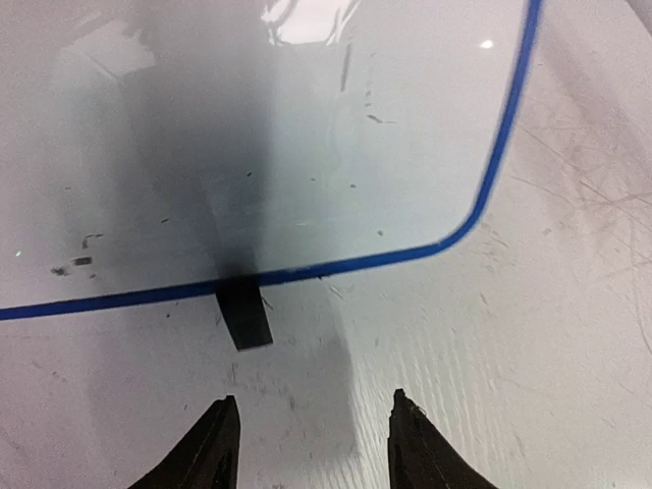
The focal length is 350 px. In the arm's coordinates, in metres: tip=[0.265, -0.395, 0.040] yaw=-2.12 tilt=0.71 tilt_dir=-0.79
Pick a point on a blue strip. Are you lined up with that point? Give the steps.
Blue strip: at (177, 292)
Spot straight below the gripper: (301, 391)
Gap right in the picture ≈ -0.049 m
Gap up in the picture ≈ 0.038 m
Picture right, in the arm's axes = (cos(yaw), sin(yaw)) = (cos(-2.12), sin(-2.12)) = (-0.522, -0.853)
Picture up, in the arm's axes = (-sin(yaw), cos(yaw)) = (0.853, -0.522)
Move = gap right · picture right + gap up · picture up = -0.049 · (-0.522, -0.853) + 0.038 · (0.853, -0.522) = (0.058, 0.022) m
New position = tip + move = (0.265, -0.395) + (0.058, 0.022) = (0.323, -0.373) m
Length of the move = √(0.058² + 0.022²) = 0.062 m
Lined up (within 0.02 m)? 0.062 ≥ 0.02, so no
